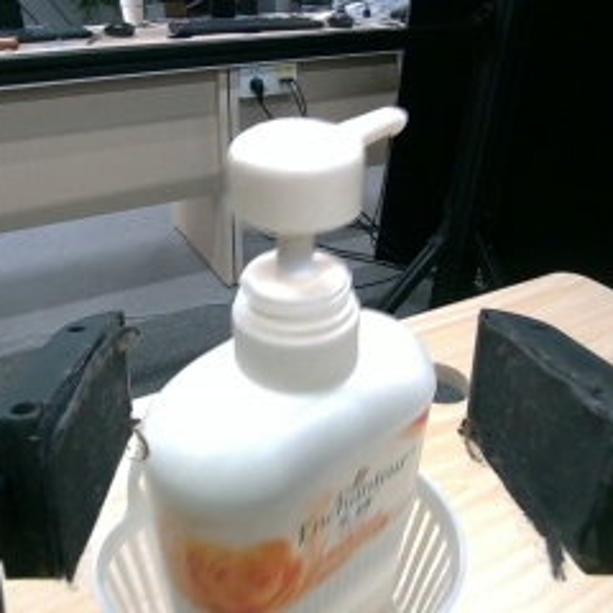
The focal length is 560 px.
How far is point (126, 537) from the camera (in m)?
0.23
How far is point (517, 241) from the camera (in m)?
1.40
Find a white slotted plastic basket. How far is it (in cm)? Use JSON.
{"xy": [128, 570], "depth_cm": 23.5}
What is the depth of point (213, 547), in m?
0.15
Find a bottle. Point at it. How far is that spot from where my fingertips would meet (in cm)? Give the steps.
Where the fingertips would meet: at (304, 343), depth ≈ 11.4 cm
Bottle: at (287, 422), depth ≈ 14.4 cm
Forward = object depth − fingertip depth = 14.4 − 11.4 = 3.0 cm
Right of the fingertips ≈ -0.2 cm
Down from the fingertips ≈ 2.2 cm
Distance = √(forward² + right² + down²) = √(3.0² + (-0.2)² + 2.2²) = 3.7 cm
